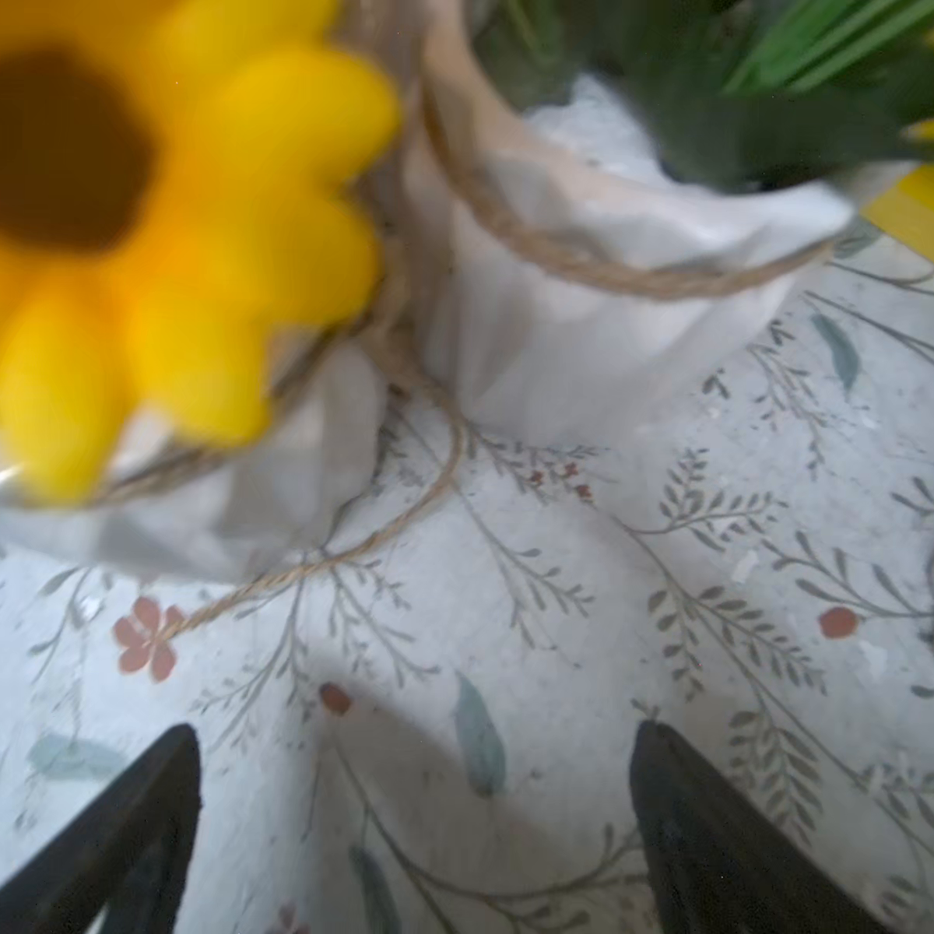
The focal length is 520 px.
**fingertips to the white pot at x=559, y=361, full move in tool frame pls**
right by 0.026 m, up by 0.056 m and forward by 0.044 m

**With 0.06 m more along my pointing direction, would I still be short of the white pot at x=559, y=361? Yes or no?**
no

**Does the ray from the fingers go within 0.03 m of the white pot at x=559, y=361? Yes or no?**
no

